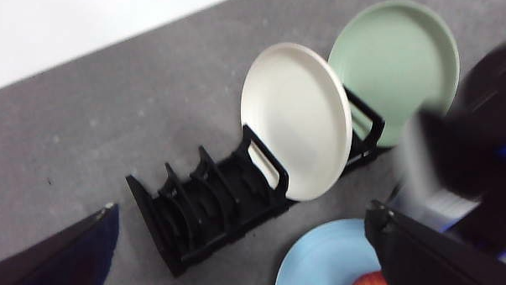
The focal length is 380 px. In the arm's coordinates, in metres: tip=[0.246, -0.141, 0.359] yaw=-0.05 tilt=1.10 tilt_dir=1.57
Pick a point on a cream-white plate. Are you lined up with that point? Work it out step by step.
Cream-white plate: pixel (296, 121)
Where the gripper would land if lowered vertically: below the image
Error right in the image ≈ 0.046 m
Error up in the image ≈ 0.285 m
Image right, in the arm's axes = (cos(yaw), sin(yaw)) = (cos(-0.05), sin(-0.05)) = (0.999, -0.050)
Image up, in the arm's axes = (-sin(yaw), cos(yaw)) = (0.050, 0.999)
Move = error right × image right + error up × image up = 0.046 × (0.999, -0.050) + 0.285 × (0.050, 0.999) = (0.060, 0.282) m
New position = tip + move = (0.246, -0.141) + (0.060, 0.282) = (0.306, 0.141) m
Length of the move = √(0.060² + 0.282²) = 0.288 m
Lined up (within 0.02 m)? 0.288 ≥ 0.02, so no
